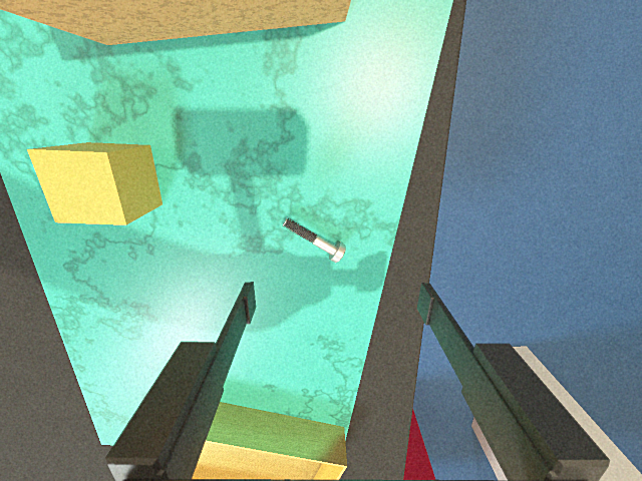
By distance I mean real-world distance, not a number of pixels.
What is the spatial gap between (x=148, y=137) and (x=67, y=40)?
61 millimetres

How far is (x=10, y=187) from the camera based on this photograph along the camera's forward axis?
18.8cm

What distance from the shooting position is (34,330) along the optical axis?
0.241 m

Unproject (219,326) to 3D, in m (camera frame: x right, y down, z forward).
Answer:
(-0.090, 0.075, 0.240)

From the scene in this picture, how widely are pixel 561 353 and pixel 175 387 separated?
187.8cm

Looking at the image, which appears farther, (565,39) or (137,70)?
(565,39)

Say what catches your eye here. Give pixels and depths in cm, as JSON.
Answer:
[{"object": "bolt", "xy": [317, 241], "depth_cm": 19.4}, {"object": "tray", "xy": [270, 440], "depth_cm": 26.5}, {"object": "block", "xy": [97, 181], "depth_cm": 14.7}]

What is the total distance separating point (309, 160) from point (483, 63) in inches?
38.96

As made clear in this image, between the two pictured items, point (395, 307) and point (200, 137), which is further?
point (395, 307)

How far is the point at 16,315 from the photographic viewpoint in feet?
0.769

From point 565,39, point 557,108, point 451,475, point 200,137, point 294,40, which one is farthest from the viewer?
point 451,475

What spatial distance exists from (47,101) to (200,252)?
0.127 meters

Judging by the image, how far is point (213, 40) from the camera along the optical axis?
0.154 metres

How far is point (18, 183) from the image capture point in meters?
0.187

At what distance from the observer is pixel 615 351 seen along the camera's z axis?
137.4 cm

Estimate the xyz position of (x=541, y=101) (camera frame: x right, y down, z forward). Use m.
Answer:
(0.730, -0.460, 0.904)

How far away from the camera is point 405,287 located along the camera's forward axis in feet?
0.738

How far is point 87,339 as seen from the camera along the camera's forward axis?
24.5 cm
